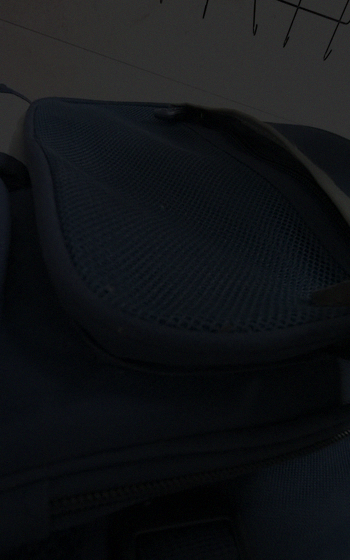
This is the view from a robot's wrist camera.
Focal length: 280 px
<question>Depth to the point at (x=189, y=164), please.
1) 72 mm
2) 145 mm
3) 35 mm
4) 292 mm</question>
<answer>2</answer>
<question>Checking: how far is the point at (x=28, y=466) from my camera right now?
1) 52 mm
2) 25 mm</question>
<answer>1</answer>
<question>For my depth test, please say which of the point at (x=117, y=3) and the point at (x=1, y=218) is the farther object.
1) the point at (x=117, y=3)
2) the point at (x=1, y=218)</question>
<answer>1</answer>
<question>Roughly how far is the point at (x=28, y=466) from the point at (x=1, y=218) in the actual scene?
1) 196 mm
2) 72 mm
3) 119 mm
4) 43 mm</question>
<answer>2</answer>
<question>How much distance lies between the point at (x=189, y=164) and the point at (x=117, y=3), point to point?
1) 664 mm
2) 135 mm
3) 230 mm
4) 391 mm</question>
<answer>1</answer>
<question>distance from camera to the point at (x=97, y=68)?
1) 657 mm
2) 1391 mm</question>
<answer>1</answer>
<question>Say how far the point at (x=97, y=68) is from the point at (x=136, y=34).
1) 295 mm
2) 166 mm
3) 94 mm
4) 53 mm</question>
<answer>3</answer>
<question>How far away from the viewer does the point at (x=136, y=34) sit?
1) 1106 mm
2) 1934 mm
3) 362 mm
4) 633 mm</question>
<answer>4</answer>
